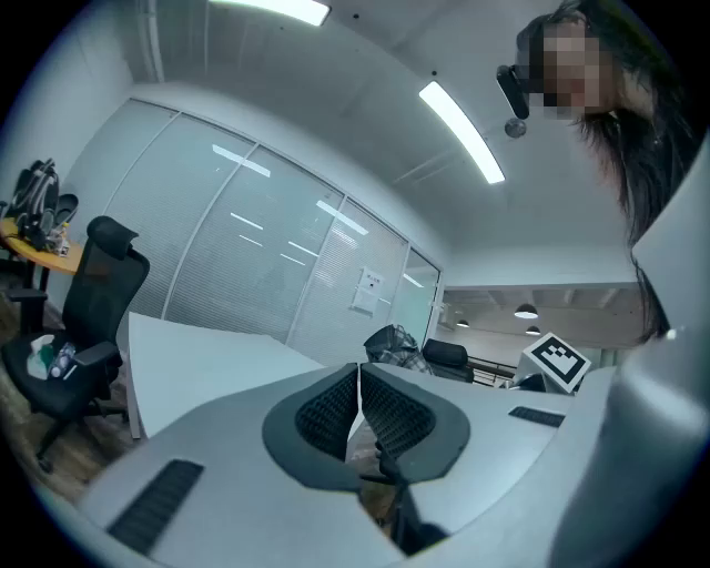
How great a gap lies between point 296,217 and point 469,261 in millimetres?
2831

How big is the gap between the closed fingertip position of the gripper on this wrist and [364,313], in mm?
1795

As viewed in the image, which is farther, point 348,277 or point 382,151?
point 382,151

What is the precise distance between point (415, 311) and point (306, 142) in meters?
2.643

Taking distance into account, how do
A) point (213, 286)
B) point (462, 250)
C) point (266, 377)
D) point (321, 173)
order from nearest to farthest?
1. point (266, 377)
2. point (213, 286)
3. point (321, 173)
4. point (462, 250)

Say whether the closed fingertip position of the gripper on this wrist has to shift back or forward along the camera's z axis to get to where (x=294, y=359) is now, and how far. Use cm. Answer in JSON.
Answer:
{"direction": "forward", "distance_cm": 85.1}

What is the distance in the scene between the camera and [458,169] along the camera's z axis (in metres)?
2.117

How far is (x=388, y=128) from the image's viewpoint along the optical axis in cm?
179.0

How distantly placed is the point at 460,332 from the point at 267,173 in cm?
444.9

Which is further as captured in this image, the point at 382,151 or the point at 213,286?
the point at 382,151

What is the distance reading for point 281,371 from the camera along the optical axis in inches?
28.63

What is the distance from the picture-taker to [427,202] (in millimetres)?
2661

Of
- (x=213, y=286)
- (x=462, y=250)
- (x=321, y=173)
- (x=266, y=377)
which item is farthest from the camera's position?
(x=462, y=250)

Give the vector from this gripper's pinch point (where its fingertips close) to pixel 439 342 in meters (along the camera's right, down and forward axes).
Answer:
(0.641, 0.406, 1.066)

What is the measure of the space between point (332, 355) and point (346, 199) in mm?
1703

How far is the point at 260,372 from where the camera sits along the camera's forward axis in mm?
622

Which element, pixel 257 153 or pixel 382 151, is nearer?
pixel 257 153

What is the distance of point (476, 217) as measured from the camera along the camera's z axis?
9.091ft

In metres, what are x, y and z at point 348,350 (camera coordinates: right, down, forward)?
(-0.075, 0.734, 1.751)

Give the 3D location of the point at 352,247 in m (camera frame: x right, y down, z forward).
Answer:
(-0.038, -0.381, 1.794)

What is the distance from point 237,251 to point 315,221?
29.97 inches

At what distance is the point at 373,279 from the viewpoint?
76.78 inches

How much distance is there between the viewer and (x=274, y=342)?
1.156 metres

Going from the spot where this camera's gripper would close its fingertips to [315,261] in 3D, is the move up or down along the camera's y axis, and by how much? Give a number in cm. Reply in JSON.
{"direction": "up", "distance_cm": 26.0}

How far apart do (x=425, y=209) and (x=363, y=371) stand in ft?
10.142

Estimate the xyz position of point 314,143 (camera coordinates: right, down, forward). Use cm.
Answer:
(-46.2, -156.4, 153.2)

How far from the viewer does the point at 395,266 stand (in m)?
2.167
